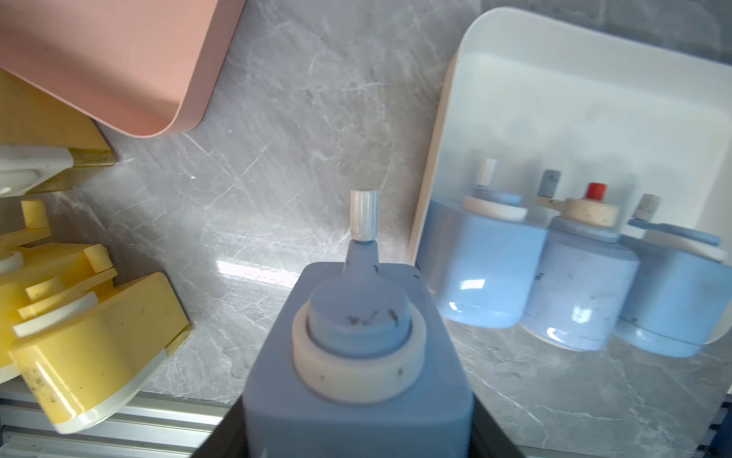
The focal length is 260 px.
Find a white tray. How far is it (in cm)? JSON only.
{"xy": [583, 102], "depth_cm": 20.6}
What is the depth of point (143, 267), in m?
0.224
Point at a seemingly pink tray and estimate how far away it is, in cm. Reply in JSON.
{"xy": [128, 59], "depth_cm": 19.0}
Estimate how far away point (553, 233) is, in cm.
15.6
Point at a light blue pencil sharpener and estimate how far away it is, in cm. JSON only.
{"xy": [479, 252], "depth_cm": 14.4}
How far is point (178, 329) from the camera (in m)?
0.219
